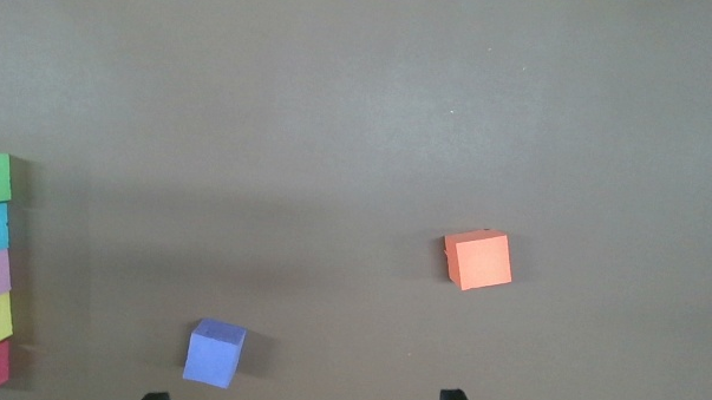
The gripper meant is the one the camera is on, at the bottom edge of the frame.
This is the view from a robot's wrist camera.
| L/R of the loose orange cube near (479, 261) w.r.t. gripper | right |
| the purple cube near (215, 353) L/R of the jaws | left |
| depth to the loose orange cube near (479, 261) (millimetres) | 544 |
